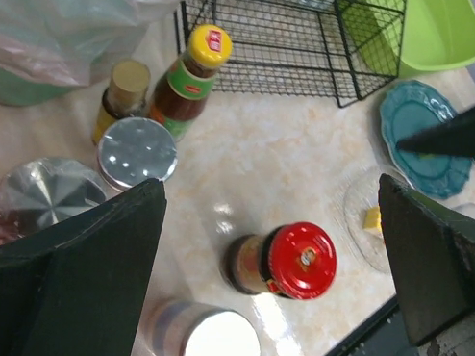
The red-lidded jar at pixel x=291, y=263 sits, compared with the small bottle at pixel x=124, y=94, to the right in the photo.
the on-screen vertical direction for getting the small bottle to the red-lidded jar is down
